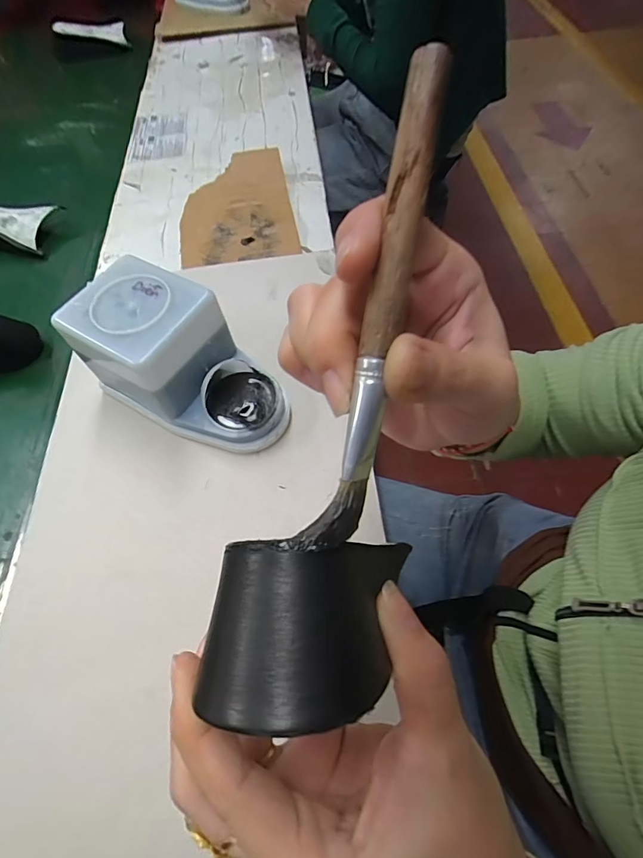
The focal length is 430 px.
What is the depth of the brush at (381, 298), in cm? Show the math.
Opposite edges: (449, 48), (316, 551)
Physical size parallel to the image plane ≈ 14.9 cm
Size in pixels = √((449 − 316)² + (551 − 48)²) = 520 px
Depth = focal length × physical size ÷ size in pixels = 430 × 14.9 ÷ 520 = 12.3 cm
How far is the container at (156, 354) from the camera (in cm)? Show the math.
Opposite edges: (108, 267), (257, 452)
Physical size parallel to the image plane ≈ 21.5 cm
Size in pixels = √((257 − 108)² + (452 − 267)²) = 238 px
Depth = focal length × physical size ÷ size in pixels = 430 × 21.5 ÷ 238 = 38.8 cm
